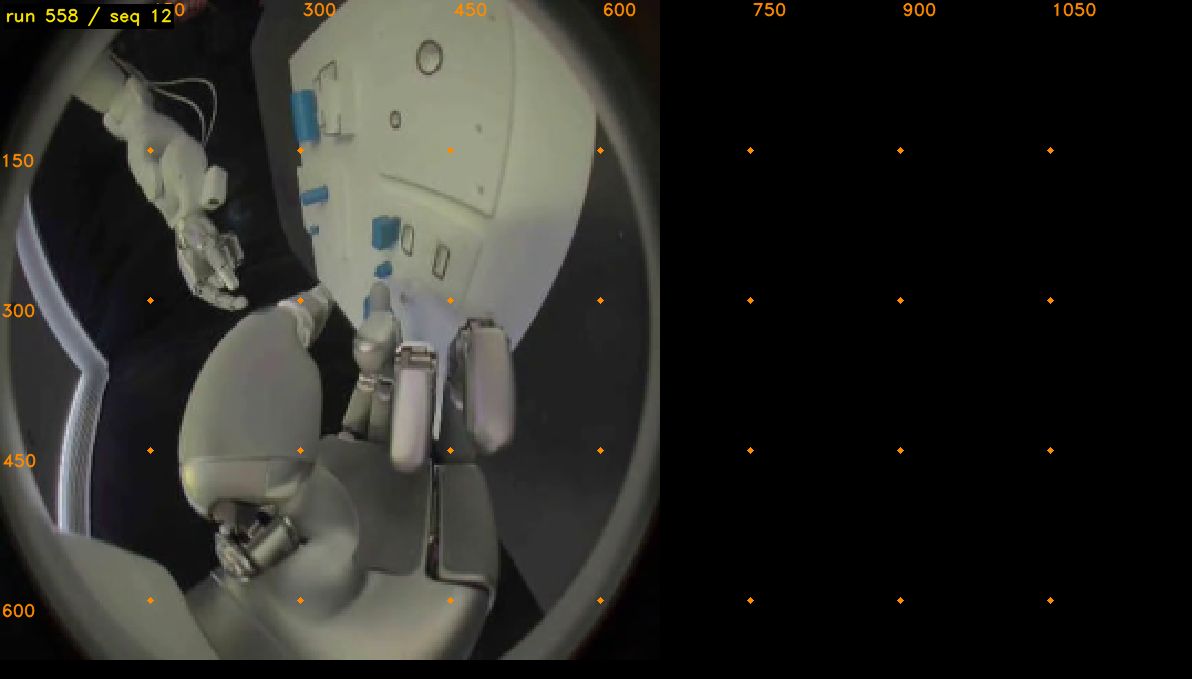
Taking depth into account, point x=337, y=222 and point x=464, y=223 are 0.183 m apart.
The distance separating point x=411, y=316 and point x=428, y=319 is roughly 0.024 m.
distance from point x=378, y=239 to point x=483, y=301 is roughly 0.099 m
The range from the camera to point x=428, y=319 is 0.177 m.
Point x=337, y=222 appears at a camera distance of 0.253 m.
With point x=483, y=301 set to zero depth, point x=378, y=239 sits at 0.045 m.
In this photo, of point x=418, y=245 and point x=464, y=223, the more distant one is point x=418, y=245.
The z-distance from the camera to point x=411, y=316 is 0.199 m.
